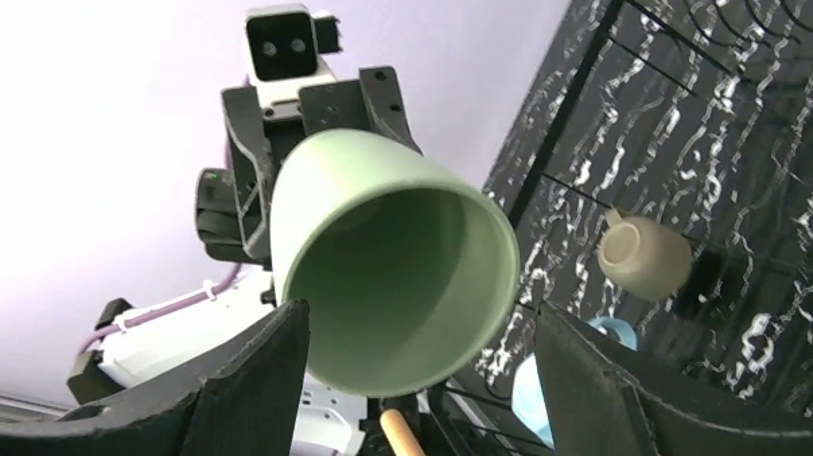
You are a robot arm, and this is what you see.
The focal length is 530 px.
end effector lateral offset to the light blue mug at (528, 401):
Right by 0.078 m
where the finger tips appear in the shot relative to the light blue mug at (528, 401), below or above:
Above
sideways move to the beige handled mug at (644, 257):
Right by 0.180 m
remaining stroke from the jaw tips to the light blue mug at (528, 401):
0.076 m
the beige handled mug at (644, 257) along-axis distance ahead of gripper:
0.180 m
